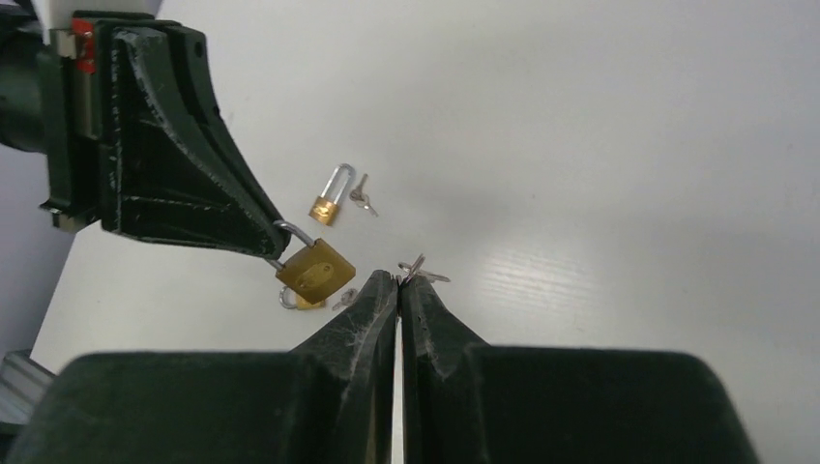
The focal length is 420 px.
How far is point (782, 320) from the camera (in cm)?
31.0
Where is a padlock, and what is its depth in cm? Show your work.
Position in the image: (323, 213)
Edges: (319, 222), (347, 165)
Apparent span = sqrt((347 - 319)**2 + (222 - 165)**2) = 64 px
Actual span ~ 7.5 cm
Depth = focal length * actual span / apparent span = 420 * 7.5 / 64 = 49.2 cm
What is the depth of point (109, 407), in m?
0.03
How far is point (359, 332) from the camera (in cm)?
8.9
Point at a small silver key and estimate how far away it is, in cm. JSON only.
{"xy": [357, 195], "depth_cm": 47.7}
